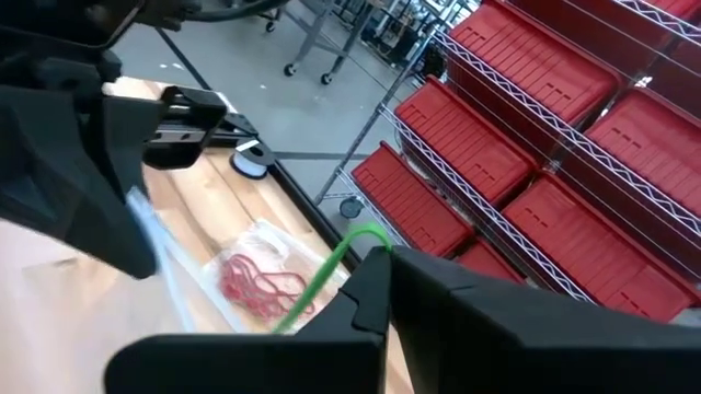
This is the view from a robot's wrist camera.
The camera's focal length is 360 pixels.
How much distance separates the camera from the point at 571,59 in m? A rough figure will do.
1.1 meters.
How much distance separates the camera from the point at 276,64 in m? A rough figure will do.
3.5 meters.
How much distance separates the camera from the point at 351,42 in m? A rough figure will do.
3.8 meters.
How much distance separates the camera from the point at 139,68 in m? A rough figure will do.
2.2 meters.
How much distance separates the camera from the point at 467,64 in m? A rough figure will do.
1.2 meters.
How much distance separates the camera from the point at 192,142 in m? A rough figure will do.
0.2 meters.
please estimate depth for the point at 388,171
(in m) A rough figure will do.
It's roughly 1.5 meters from the lens.
